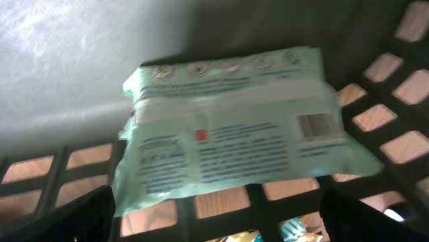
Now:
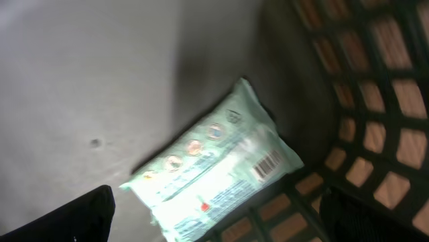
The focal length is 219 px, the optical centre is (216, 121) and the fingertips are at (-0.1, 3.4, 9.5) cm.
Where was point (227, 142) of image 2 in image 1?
[272, 73]
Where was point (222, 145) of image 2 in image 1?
[265, 73]
